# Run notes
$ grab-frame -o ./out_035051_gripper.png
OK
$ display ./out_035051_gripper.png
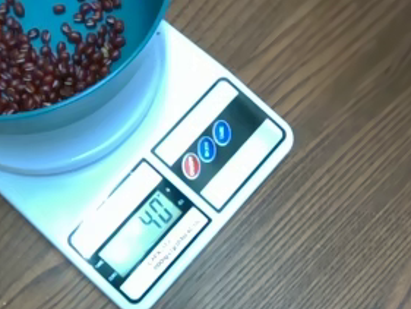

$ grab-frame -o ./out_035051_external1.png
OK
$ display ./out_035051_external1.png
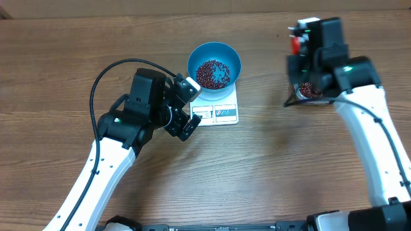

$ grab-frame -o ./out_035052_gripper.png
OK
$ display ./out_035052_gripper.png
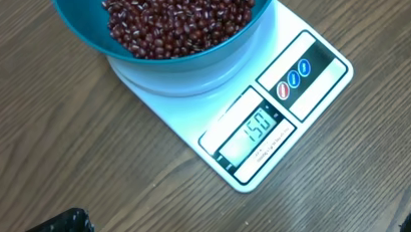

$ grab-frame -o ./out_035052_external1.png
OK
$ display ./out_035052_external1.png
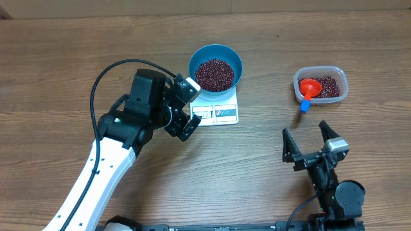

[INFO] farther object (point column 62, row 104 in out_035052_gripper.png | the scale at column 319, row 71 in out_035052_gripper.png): point column 62, row 104 in out_035052_gripper.png
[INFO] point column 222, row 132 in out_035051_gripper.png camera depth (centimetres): 29.7
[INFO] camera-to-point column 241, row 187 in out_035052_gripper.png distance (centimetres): 26.9
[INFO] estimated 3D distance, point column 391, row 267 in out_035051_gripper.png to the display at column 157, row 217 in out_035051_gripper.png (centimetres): 14.6
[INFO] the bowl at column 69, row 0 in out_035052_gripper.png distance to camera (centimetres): 25.8
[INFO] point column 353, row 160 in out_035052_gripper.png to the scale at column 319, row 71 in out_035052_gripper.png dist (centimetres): 8.4
